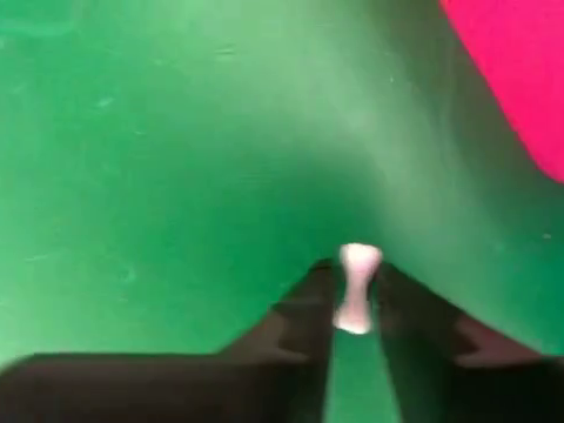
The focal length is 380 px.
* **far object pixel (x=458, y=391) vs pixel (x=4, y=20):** pixel (x=4, y=20)
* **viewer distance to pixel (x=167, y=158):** 5 inches
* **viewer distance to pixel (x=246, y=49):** 5 inches
